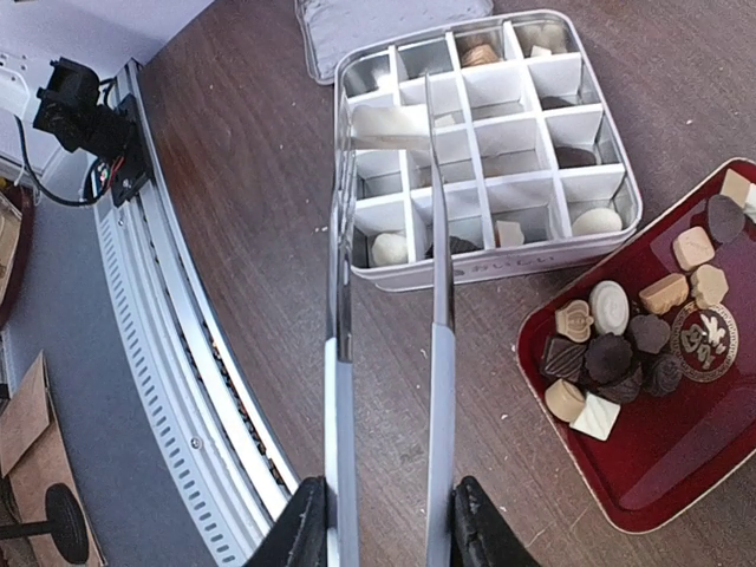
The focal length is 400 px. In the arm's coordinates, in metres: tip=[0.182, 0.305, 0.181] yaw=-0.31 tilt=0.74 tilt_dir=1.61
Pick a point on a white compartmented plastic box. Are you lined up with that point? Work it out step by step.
White compartmented plastic box: pixel (497, 138)
Where the gripper would land if it went straight down: (390, 495)
Error right in the image ≈ 0.038 m
Error up in the image ≈ 0.186 m
Image right, in the arm's axes = (cos(yaw), sin(yaw)) = (cos(-0.31), sin(-0.31)) = (0.952, -0.305)
Image up, in the arm's axes = (-sin(yaw), cos(yaw)) = (0.305, 0.952)
Move = error right · image right + error up · image up = 0.038 · (0.952, -0.305) + 0.186 · (0.305, 0.952) = (0.093, 0.165) m
Target = tip + move = (0.182, 0.305) + (0.093, 0.165) = (0.275, 0.470) m
Length of the move = √(0.093² + 0.165²) = 0.189 m
Lined up (within 0.02 m)? 0.189 ≥ 0.02, so no
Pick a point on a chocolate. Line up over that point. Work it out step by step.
Chocolate: pixel (725, 219)
Where the gripper would land if it went straight down: (390, 495)
Error right in the image ≈ 0.192 m
Error up in the image ≈ 0.116 m
Image right, in the arm's axes = (cos(yaw), sin(yaw)) = (cos(-0.31), sin(-0.31)) = (0.952, -0.305)
Image up, in the arm's axes = (-sin(yaw), cos(yaw)) = (0.305, 0.952)
Move = error right · image right + error up · image up = 0.192 · (0.952, -0.305) + 0.116 · (0.305, 0.952) = (0.218, 0.052) m
Target = tip + move = (0.182, 0.305) + (0.218, 0.052) = (0.400, 0.357) m
Length of the move = √(0.218² + 0.052²) = 0.224 m
Lined up before the move (within 0.02 m)? 0.224 ≥ 0.02, so no
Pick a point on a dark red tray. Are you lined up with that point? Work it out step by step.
Dark red tray: pixel (673, 445)
Where the gripper would land if it went straight down: (390, 495)
Error right in the image ≈ 0.139 m
Error up in the image ≈ -0.026 m (measured parallel to the ground, though from here the point appears above the landing spot)
Image right, in the arm's axes = (cos(yaw), sin(yaw)) = (cos(-0.31), sin(-0.31)) = (0.952, -0.305)
Image up, in the arm's axes = (-sin(yaw), cos(yaw)) = (0.305, 0.952)
Move = error right · image right + error up · image up = 0.139 · (0.952, -0.305) + (-0.026) · (0.305, 0.952) = (0.124, -0.067) m
Target = tip + move = (0.182, 0.305) + (0.124, -0.067) = (0.306, 0.238) m
Length of the move = √(0.124² + (-0.067)²) = 0.141 m
Lined up (within 0.02 m)? 0.141 ≥ 0.02, so no
